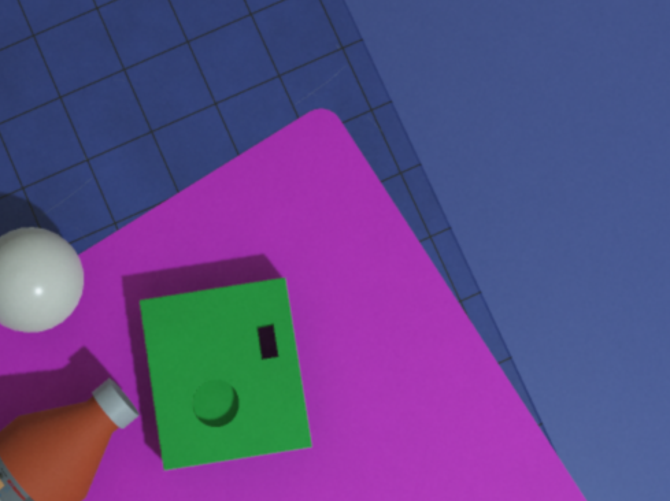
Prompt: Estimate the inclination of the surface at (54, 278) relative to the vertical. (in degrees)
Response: 52

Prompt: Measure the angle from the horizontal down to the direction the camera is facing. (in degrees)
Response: 84

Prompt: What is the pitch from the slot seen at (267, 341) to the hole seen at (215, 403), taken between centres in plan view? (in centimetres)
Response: 5.1

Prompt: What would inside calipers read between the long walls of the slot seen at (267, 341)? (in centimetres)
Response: 1.1

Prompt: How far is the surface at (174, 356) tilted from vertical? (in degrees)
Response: 90

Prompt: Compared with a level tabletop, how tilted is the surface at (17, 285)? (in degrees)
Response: 10

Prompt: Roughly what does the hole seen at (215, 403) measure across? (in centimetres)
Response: 3.0

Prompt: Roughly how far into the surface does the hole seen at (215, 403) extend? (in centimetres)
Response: 0.9

